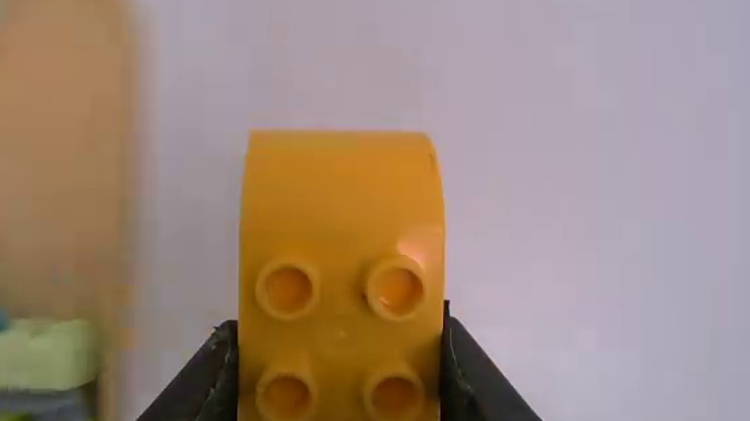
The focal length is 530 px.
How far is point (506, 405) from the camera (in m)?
0.06
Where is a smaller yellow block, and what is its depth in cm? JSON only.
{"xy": [341, 318], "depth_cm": 8.0}
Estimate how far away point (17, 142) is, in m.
0.25
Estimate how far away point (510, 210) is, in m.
0.25
